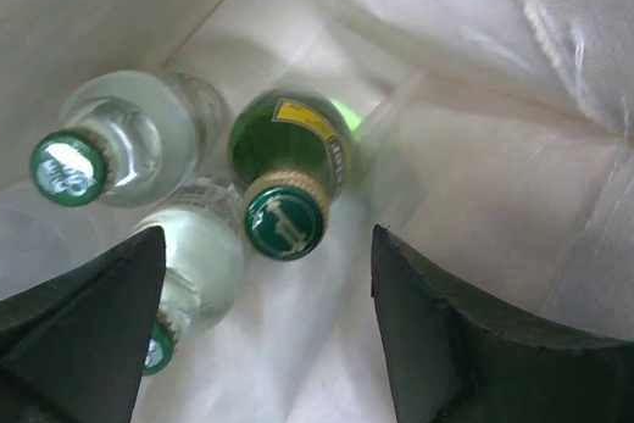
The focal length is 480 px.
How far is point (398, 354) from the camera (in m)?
0.11
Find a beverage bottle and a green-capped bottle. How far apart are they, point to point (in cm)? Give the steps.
Beverage bottle: pixel (135, 132), depth: about 20.0 cm
Green-capped bottle: pixel (290, 139), depth: about 20.6 cm
Gap across the image: about 6.5 cm
Depth gap = 20.6 - 20.0 = 0.6 cm
Straight-line distance = sqrt(gap across the image^2 + depth gap^2) = sqrt(6.5^2 + 0.6^2) = 6.5 cm
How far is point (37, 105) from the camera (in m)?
0.23
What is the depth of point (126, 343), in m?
0.11
